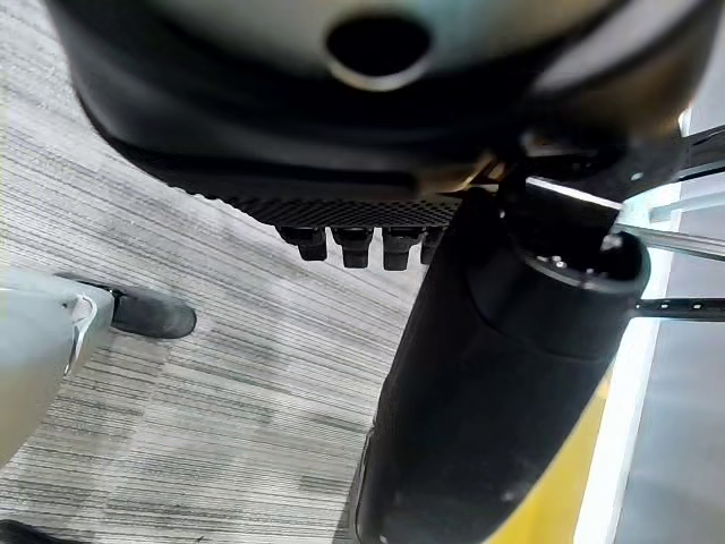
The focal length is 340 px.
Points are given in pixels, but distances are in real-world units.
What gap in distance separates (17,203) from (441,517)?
61.7 cm

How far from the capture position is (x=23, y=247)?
442mm

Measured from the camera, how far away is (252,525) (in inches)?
22.52

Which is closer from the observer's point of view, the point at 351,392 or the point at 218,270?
the point at 218,270

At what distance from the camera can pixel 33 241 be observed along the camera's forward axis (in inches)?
17.55

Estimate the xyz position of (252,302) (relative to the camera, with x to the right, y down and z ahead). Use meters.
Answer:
(-0.209, 0.027, 0.566)

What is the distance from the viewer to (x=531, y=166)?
5.8 centimetres

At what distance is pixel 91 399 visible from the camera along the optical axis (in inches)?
18.62

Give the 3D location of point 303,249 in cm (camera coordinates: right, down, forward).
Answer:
(-3.8, -1.8, 17.1)

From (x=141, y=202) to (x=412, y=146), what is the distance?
1.882 ft

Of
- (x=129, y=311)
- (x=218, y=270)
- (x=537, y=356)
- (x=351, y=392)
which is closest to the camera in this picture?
(x=537, y=356)

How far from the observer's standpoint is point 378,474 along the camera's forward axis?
9.5 cm

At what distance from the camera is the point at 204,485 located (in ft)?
1.768

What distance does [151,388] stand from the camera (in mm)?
505

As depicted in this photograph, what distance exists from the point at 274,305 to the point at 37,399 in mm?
381

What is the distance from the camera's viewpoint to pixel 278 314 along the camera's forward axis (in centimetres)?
58.5

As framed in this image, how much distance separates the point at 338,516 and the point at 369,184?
29.03 inches

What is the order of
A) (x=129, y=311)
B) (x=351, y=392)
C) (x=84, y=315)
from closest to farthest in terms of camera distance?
(x=84, y=315)
(x=129, y=311)
(x=351, y=392)

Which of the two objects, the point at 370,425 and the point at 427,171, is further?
the point at 370,425

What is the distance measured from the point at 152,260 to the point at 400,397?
544 millimetres

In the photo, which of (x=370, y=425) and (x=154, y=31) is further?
(x=370, y=425)

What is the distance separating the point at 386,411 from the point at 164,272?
53.2cm

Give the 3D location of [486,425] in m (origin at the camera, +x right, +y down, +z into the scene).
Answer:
(0.024, 0.031, 0.076)
